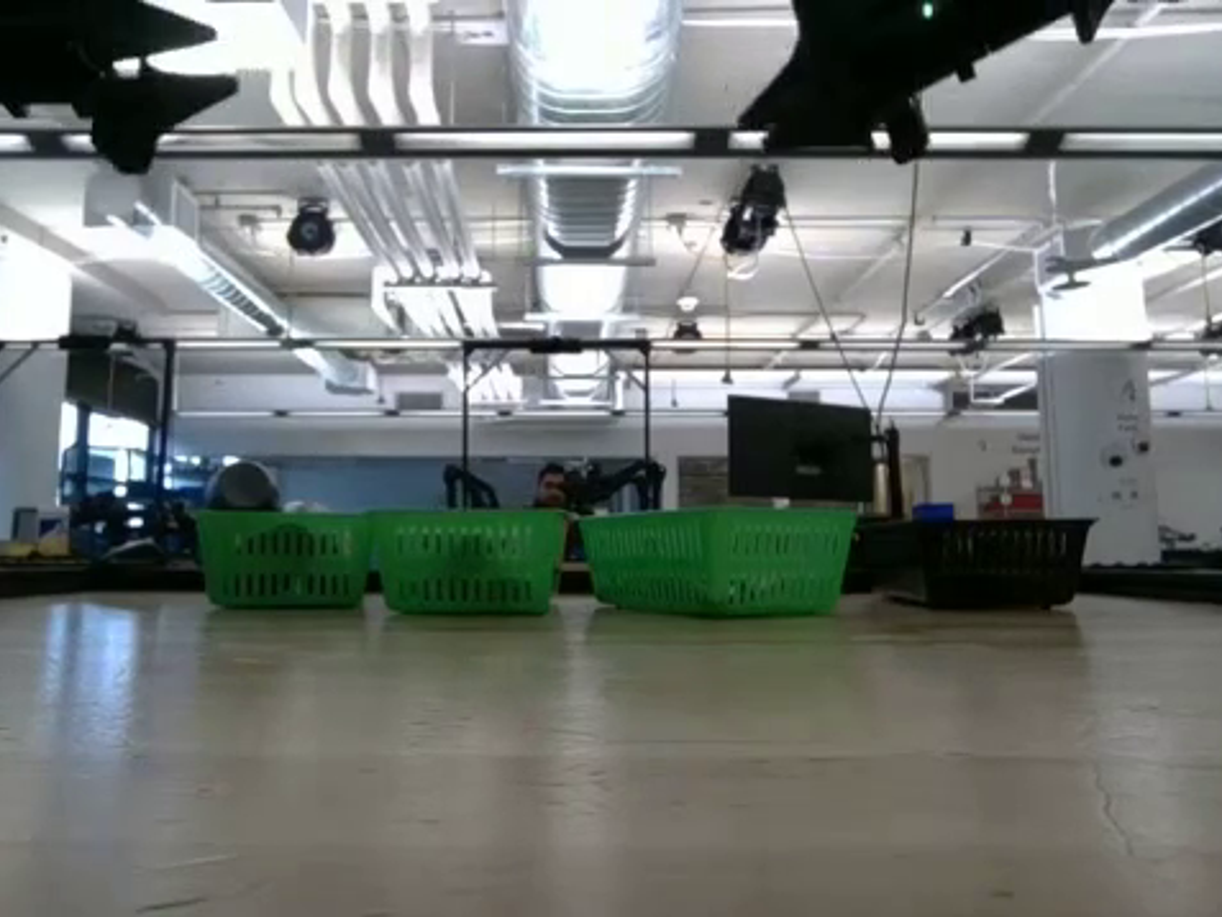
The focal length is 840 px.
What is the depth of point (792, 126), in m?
0.61
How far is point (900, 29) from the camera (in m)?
0.53
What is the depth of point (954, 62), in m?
0.53
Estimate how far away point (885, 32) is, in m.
0.53
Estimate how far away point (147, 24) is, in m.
0.53
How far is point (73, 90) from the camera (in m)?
0.55
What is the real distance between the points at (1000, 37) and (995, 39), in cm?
0.3
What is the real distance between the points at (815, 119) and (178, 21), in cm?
43.9
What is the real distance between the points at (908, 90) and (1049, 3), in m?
0.09
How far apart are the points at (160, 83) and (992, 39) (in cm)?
55.9
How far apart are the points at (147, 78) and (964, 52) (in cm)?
55.4
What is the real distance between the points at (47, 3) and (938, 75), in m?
0.54
